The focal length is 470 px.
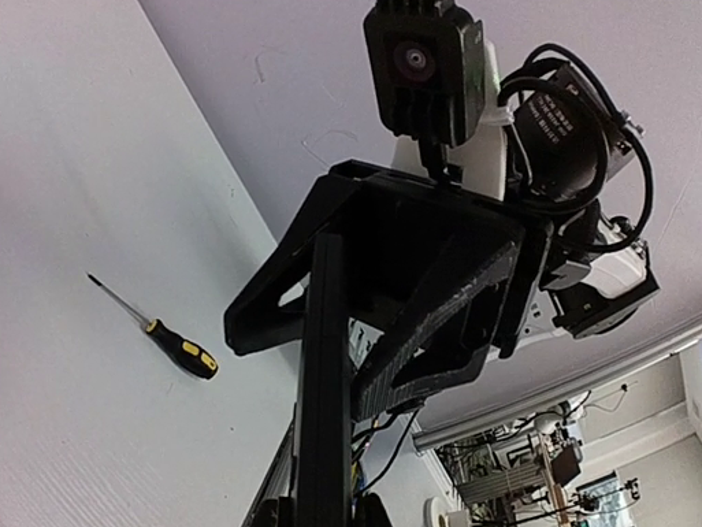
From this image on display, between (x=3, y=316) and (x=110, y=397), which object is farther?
(x=110, y=397)

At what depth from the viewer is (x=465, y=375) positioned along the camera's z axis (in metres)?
0.183

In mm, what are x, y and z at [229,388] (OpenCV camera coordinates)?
(-132, 136, 483)

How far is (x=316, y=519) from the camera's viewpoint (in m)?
0.076

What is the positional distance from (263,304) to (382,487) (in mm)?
629

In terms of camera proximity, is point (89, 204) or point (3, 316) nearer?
point (3, 316)

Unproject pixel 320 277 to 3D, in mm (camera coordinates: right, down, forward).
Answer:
(-9, 4, 138)

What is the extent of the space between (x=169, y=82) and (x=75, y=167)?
303mm

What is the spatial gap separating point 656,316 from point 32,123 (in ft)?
3.195

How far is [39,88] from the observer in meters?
0.385

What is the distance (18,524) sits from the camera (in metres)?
0.210

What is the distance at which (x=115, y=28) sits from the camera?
0.561 metres

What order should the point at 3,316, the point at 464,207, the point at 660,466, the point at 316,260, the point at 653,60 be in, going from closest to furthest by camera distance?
the point at 316,260 → the point at 464,207 → the point at 3,316 → the point at 653,60 → the point at 660,466

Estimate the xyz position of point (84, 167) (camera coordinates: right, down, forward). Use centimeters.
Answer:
(-26.7, -9.9, 41.1)

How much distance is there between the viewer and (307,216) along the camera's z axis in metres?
0.181

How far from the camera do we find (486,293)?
0.570ft

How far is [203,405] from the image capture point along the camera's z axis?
43.2cm

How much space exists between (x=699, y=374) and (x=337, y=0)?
5336mm

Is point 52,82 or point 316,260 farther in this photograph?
point 52,82

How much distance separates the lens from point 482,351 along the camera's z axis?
18.1cm

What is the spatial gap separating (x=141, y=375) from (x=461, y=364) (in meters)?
0.308

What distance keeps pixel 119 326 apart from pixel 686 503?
591.1 centimetres

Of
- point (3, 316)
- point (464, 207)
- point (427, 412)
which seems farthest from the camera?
point (427, 412)
